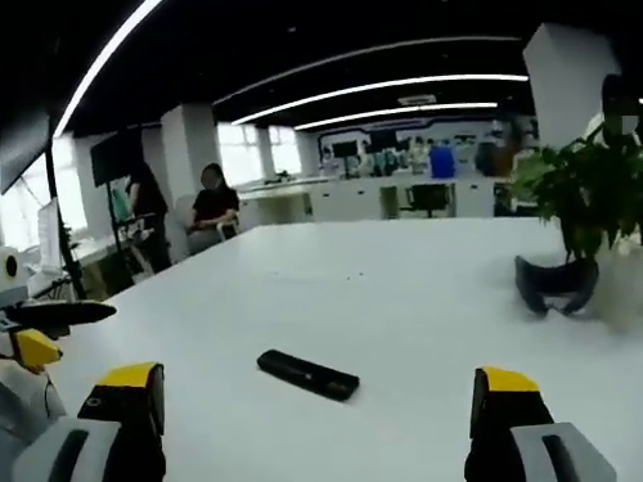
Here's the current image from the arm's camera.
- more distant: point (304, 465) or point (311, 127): point (311, 127)
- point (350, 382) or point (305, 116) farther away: point (305, 116)
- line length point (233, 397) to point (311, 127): 19.4 feet
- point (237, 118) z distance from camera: 14.8 feet
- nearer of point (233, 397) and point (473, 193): point (233, 397)
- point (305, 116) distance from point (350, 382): 18.6 feet
